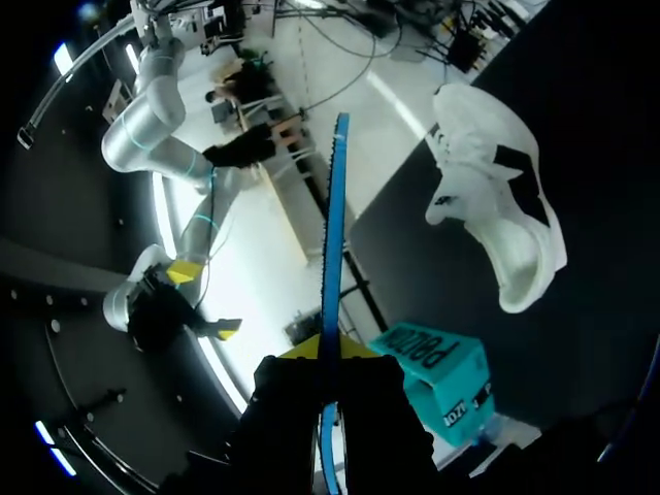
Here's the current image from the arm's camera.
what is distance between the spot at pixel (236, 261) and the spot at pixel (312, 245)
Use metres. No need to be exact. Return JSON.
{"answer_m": 1.2}
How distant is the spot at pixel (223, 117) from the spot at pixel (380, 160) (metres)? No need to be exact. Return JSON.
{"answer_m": 3.4}
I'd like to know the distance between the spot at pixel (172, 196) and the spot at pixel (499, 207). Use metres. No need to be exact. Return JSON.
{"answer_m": 4.2}
